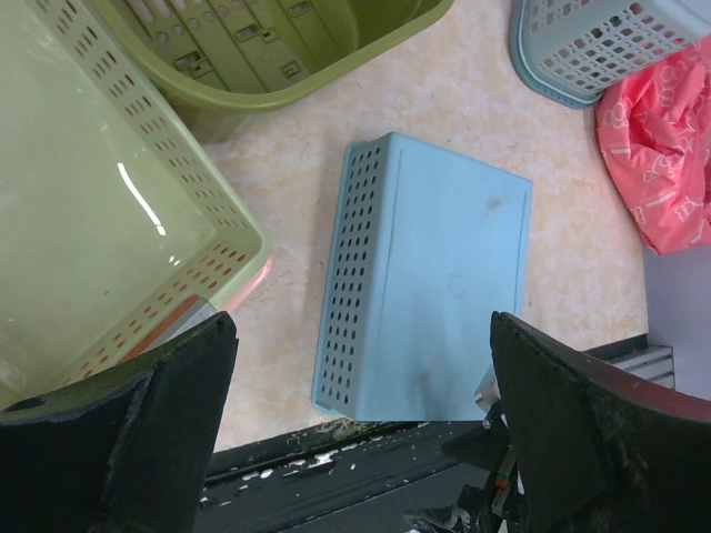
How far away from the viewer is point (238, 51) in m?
0.40

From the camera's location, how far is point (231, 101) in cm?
24.9

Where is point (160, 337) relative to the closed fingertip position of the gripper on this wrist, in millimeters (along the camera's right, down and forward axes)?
(-142, 30, 153)

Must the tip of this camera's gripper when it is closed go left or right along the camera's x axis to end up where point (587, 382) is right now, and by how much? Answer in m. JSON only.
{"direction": "right", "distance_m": 0.044}

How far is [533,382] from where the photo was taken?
10.9 centimetres

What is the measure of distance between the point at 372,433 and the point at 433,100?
0.40 meters

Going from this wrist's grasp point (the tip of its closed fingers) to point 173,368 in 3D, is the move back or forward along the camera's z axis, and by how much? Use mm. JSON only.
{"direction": "back", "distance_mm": 49}

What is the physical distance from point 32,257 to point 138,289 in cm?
7.5

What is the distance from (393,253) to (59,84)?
11.75 inches

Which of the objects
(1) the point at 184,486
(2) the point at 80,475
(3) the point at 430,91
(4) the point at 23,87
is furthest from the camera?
(3) the point at 430,91

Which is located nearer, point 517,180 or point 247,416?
point 247,416

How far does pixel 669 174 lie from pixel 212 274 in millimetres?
638

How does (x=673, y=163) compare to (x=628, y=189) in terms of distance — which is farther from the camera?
(x=628, y=189)

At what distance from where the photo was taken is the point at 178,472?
103 mm

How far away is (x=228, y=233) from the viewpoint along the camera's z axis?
14.39 inches

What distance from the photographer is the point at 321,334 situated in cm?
44.9

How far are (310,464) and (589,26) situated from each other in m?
0.59

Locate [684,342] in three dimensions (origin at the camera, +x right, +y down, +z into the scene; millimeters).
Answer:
(559, 130, 741)

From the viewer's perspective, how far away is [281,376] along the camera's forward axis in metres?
0.43

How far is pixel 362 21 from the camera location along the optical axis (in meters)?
0.44

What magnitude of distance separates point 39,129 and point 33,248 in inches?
3.58

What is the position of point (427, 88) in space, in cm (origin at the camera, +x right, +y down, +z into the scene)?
(8.0, -21.7, 52.5)

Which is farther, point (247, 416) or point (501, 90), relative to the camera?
point (501, 90)

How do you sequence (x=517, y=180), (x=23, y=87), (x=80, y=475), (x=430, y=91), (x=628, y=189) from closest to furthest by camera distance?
1. (x=80, y=475)
2. (x=23, y=87)
3. (x=517, y=180)
4. (x=430, y=91)
5. (x=628, y=189)

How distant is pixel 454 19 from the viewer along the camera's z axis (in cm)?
54.9

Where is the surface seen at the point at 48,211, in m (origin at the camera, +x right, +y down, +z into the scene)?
(-0.238, -0.042, 0.326)

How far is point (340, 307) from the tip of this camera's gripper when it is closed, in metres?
0.28
